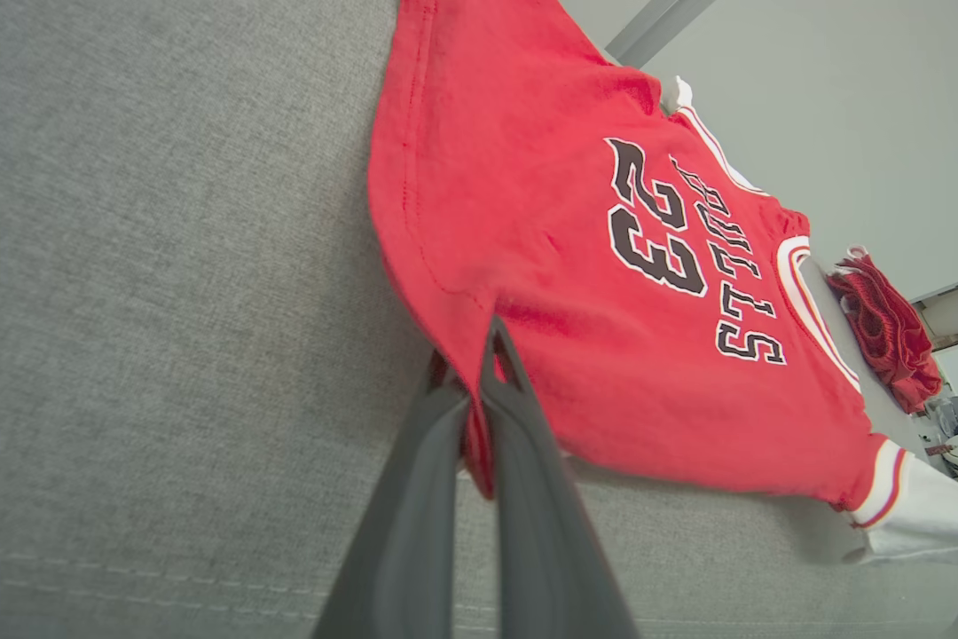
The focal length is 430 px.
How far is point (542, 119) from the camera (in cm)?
24.2
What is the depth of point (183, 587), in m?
0.100
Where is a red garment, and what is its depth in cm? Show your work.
Pixel: (886, 325)
Edge pixels: (850, 253), (923, 401)
Apparent size = √((923 - 850)² + (401 - 253)²) = 165 px
Physical size ≈ 18.3 cm
Depth = focal length · physical size / apparent size = 430 · 18.3 / 165 = 47.7 cm
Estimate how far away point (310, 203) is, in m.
0.144
